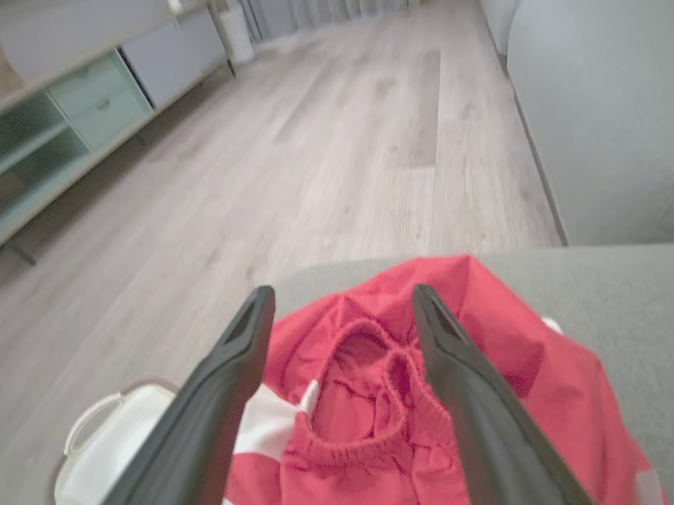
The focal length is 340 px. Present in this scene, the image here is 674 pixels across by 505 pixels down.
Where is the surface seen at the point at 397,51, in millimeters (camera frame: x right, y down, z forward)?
(365, -1205, 2078)

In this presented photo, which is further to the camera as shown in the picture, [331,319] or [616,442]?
[331,319]

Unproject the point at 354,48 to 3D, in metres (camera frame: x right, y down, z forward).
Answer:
(0.125, -1.402, 2.385)

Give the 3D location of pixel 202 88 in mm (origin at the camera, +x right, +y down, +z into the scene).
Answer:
(-1005, -1229, 2612)

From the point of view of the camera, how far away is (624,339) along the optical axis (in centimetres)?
22.7

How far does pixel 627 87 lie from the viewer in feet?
1.723

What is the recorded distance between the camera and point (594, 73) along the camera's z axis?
0.603m

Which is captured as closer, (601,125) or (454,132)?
(601,125)

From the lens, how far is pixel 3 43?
59.63 inches

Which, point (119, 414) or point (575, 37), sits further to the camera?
point (575, 37)

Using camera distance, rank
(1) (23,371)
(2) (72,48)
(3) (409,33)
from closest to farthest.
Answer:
(1) (23,371) → (2) (72,48) → (3) (409,33)

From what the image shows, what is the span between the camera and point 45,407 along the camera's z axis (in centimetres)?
81.8

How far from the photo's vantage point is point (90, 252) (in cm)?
129.1

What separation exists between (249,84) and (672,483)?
266.8 cm

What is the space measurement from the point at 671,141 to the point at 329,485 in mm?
565

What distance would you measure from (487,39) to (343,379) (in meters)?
2.230

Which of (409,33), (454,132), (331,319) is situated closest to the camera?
(331,319)

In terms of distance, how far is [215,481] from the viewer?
0.061m

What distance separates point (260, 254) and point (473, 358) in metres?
0.987

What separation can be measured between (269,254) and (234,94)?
5.687 feet

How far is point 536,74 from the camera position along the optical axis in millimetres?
864

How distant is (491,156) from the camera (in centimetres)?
107.5

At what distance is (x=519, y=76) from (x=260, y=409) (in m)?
1.223
